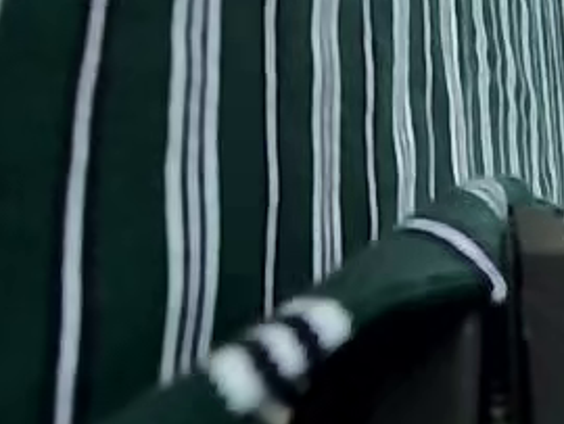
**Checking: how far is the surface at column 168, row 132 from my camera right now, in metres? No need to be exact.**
0.13m

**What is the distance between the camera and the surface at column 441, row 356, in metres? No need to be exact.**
0.06m

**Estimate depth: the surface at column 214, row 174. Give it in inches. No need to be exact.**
5in

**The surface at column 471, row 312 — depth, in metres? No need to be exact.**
0.07m

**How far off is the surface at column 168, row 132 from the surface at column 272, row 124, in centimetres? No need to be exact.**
3cm

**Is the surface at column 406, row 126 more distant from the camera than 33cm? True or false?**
false

